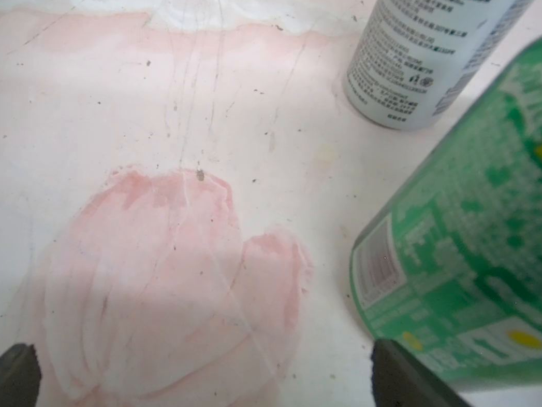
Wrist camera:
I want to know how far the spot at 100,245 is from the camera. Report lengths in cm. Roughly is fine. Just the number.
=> 15
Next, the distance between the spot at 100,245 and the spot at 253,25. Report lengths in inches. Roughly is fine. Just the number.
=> 7
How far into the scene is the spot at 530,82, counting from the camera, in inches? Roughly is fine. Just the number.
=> 3
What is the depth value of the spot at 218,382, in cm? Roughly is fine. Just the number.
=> 14
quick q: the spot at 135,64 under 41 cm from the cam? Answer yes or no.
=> Yes.
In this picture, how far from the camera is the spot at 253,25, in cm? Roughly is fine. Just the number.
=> 24
